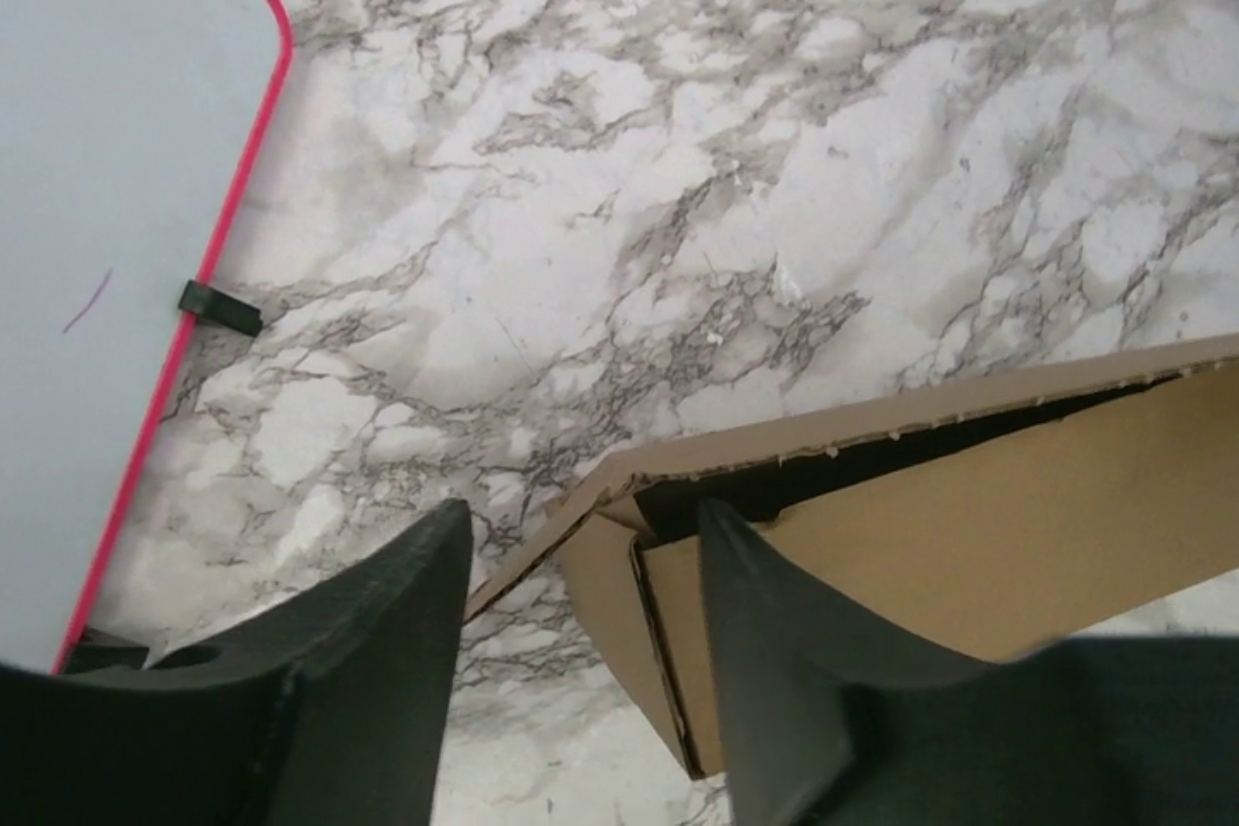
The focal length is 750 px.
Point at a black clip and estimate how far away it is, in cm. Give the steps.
Location: (203, 302)
Opposite edges: (182, 292), (263, 328)
Size in the image = √((263 - 182)² + (328 - 292)²) = 89 px
Actual size ≈ 3.7 cm
Depth = focal length × actual size / size in the image = 750 × 3.7 / 89 = 31.2 cm
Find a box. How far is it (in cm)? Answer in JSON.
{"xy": [1010, 503], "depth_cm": 20.2}
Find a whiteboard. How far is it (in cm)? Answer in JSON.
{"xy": [78, 110], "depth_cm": 26.6}
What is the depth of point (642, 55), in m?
0.391
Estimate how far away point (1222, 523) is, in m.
0.218
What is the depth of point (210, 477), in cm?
33.4
